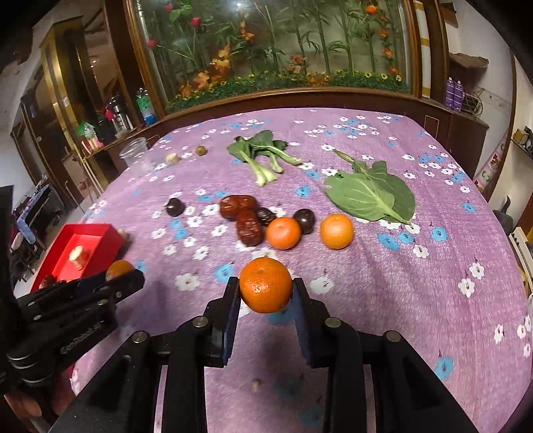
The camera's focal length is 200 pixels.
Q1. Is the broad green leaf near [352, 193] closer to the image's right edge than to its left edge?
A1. Yes

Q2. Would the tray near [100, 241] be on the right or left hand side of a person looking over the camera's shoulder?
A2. Left

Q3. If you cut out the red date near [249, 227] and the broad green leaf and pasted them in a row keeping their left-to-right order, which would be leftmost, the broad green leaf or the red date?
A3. The red date

